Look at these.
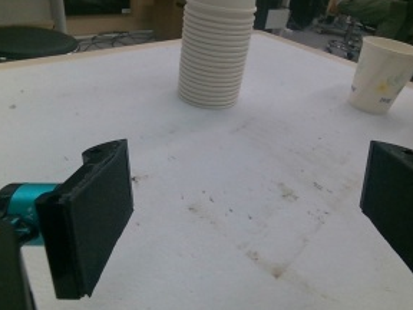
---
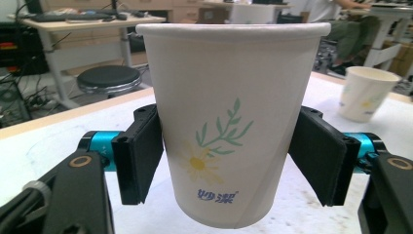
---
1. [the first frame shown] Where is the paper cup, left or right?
right
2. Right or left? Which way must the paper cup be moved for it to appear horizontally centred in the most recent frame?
left
